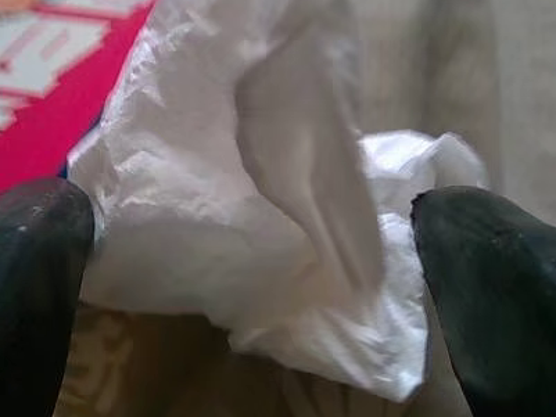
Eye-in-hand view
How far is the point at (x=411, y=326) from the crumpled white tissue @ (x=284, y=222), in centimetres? Going straight from the point at (x=411, y=326) to the crumpled white tissue @ (x=284, y=222) covers 2.6 cm.
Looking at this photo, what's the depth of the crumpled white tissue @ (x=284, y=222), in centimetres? In camera coordinates, the crumpled white tissue @ (x=284, y=222) has a depth of 9.4 cm.
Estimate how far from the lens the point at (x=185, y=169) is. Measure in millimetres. Relative to the camera, the point at (x=185, y=169) sits at a depth of 92 mm.
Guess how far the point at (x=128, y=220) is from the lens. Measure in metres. Along the camera's viewing axis, the point at (x=128, y=220) is 0.090 m out.
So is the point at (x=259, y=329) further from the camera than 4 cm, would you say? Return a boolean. true
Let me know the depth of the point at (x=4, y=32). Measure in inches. From where the picture was taken, the point at (x=4, y=32) is about 4.2 in away.
